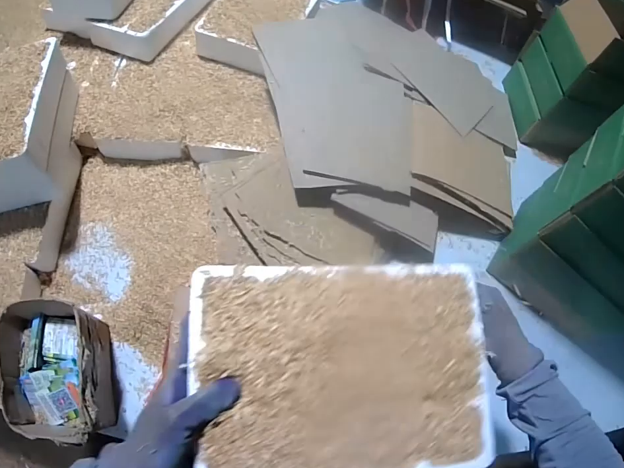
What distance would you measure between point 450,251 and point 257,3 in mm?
604

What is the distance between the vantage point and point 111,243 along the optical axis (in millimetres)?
653

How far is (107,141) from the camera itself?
2.126 feet

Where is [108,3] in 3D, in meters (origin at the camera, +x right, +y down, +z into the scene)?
(-0.411, -0.428, 0.616)

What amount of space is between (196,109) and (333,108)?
0.243 m

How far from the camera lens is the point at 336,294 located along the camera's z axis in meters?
0.318

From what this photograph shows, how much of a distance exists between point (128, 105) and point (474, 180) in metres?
0.652

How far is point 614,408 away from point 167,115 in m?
1.056

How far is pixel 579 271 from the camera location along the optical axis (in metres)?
0.532

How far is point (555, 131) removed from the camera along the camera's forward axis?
771 millimetres

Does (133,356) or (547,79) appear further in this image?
(547,79)

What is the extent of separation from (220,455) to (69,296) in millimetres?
490

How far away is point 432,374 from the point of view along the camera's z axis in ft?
0.972

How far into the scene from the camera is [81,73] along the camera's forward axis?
2.276ft

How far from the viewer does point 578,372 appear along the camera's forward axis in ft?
2.134

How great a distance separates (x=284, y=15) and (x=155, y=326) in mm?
594

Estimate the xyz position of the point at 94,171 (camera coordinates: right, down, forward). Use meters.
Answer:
(-0.423, -0.112, 0.692)

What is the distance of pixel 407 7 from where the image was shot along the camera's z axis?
2.701 ft

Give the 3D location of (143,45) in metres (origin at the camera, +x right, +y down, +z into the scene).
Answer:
(-0.334, -0.350, 0.667)
